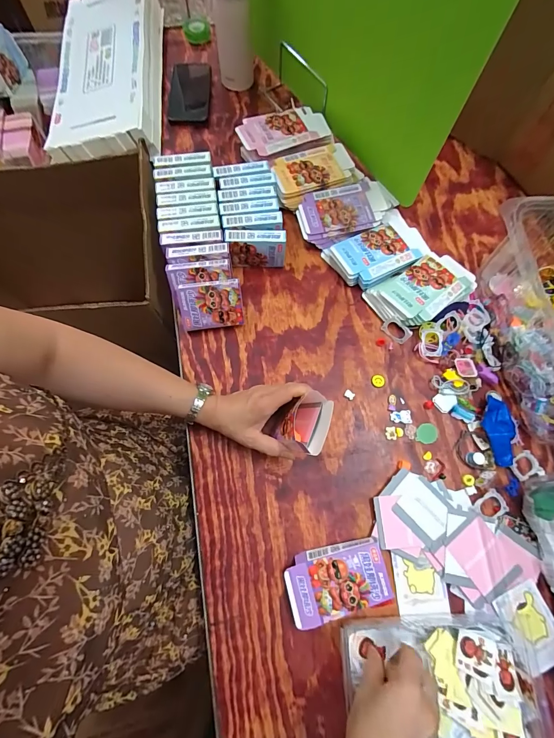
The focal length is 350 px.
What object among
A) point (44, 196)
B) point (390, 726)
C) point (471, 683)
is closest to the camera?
point (390, 726)

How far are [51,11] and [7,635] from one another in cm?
205.7

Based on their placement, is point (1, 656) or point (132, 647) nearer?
point (1, 656)

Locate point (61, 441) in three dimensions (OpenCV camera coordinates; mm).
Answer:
(-152, 51, 245)

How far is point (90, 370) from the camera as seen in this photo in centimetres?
39.0

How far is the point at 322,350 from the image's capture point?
53.9 centimetres

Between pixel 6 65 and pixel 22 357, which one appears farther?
pixel 6 65

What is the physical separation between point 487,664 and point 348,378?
0.36 meters

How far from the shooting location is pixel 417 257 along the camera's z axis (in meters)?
0.57

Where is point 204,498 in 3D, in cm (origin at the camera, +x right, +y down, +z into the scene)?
(-9.7, 17.2, 46.1)

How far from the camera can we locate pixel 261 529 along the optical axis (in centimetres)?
45.4

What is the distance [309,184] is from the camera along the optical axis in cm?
60.6

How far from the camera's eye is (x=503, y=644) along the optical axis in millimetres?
389

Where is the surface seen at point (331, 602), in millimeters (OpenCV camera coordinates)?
(64, 274, 407)

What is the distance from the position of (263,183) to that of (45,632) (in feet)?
1.94

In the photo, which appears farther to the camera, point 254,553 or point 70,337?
point 254,553

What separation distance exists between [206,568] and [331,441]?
0.749 ft

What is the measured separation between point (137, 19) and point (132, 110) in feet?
0.83

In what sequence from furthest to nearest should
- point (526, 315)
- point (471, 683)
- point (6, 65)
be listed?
1. point (6, 65)
2. point (526, 315)
3. point (471, 683)

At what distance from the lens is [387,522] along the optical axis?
0.45 metres

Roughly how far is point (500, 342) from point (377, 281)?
21.1 centimetres

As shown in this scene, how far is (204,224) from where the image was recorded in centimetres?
53.4

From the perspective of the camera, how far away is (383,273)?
1.843 feet
